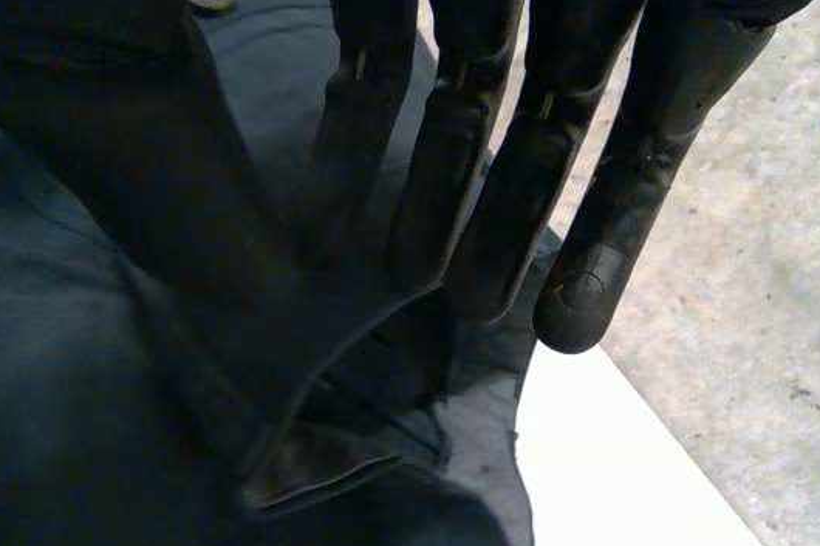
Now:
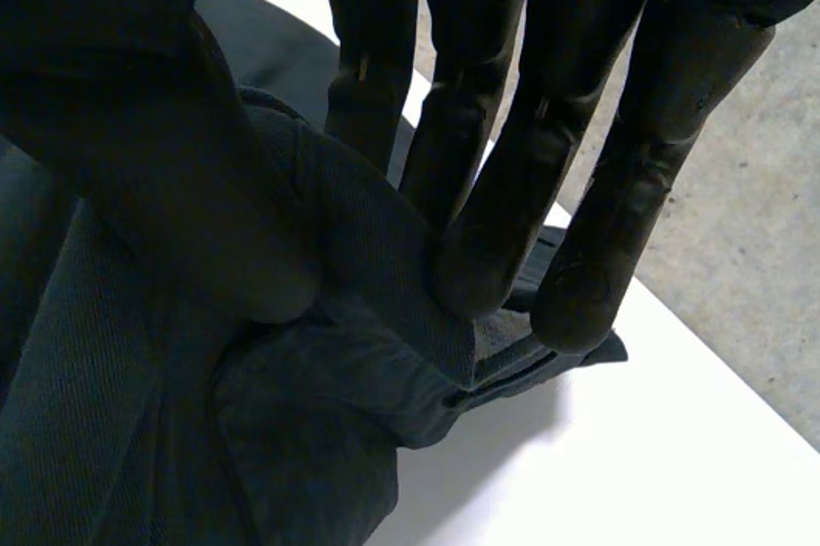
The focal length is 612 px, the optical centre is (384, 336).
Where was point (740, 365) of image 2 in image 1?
[668, 417]
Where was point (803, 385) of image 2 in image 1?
[728, 445]
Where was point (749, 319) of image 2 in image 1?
[682, 371]
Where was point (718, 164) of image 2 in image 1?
[668, 207]
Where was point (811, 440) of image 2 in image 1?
[730, 501]
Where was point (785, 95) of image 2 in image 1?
[740, 145]
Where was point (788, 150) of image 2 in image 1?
[738, 202]
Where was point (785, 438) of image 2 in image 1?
[707, 499]
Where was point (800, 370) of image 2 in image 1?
[727, 428]
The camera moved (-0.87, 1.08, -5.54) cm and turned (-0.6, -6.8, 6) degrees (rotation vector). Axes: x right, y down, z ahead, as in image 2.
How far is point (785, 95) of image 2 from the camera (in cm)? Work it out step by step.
Match in image 1: (740, 145)
Lens distortion: small
Without the rotation = (740, 145) rotated by (0.6, 6.8, -6) degrees = (821, 79)
Parallax in x = 821 − 785 = 36 px
Pixels from centre = 821 − 384 = 437 px
Depth = (focal length × move right − pixels from centre × move ahead) ÷ parallax = (612 × (-0.87) − 437 × (-5.54)) ÷ 36 = (-532.44 − (-2420.98)) ÷ 36 = 1888.54 ÷ 36 = 52.5 cm
